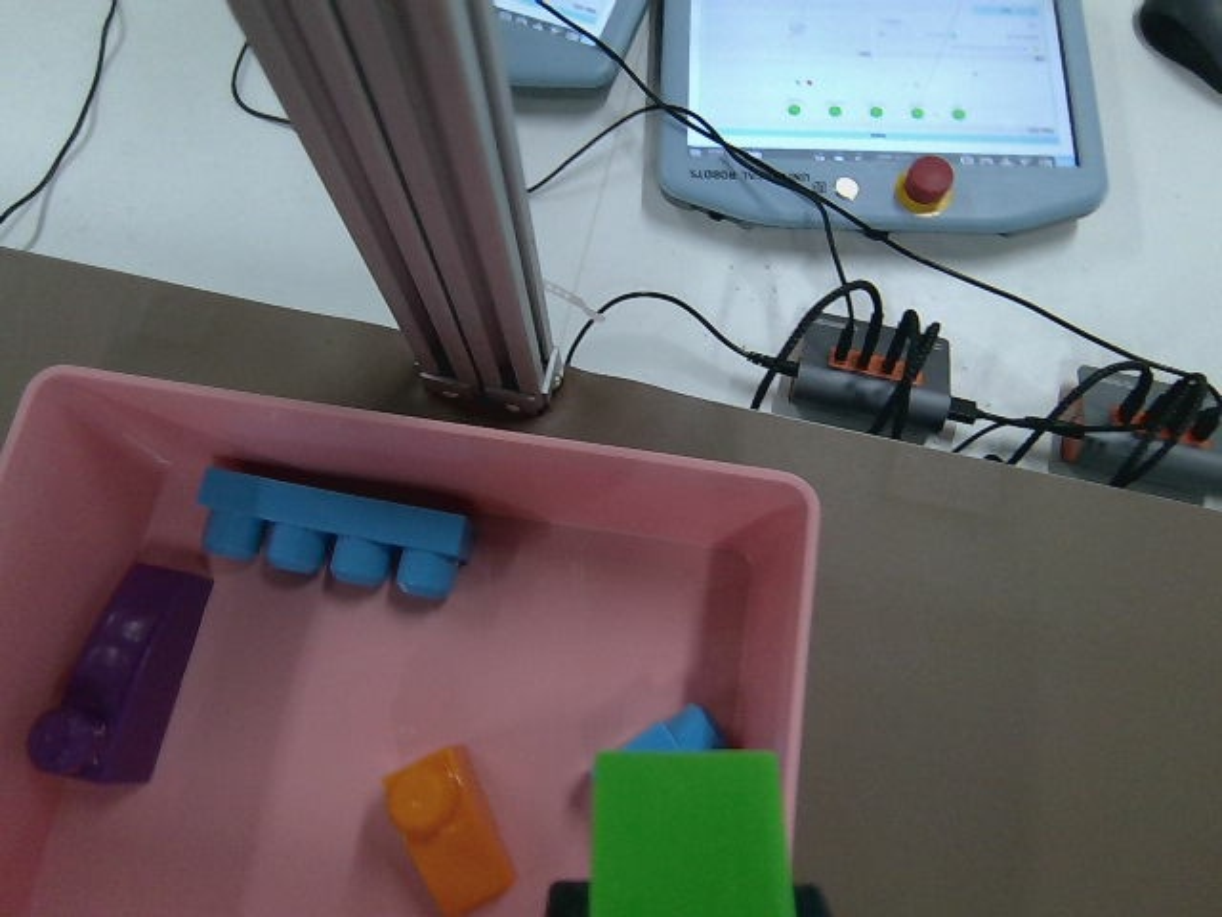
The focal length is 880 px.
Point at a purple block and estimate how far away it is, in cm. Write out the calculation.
Position in the image: (104, 734)
Opposite edges: (82, 778), (150, 565)
Apparent size = sqrt((150 - 82)**2 + (778 - 565)**2) = 224 px
Real size ~ 9.4 cm
Depth = focal length * real size / apparent size = 880 * 9.4 / 224 = 36.9 cm
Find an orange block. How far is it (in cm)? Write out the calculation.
Position in the image: (440, 807)
Opposite edges: (408, 853), (490, 812)
Apparent size = sqrt((490 - 408)**2 + (853 - 812)**2) = 92 px
Real size ~ 3.8 cm
Depth = focal length * real size / apparent size = 880 * 3.8 / 92 = 36.3 cm
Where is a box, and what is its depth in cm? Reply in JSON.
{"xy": [634, 587], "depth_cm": 43.3}
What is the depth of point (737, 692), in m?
0.42
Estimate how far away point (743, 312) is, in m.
0.60
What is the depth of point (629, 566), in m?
0.44
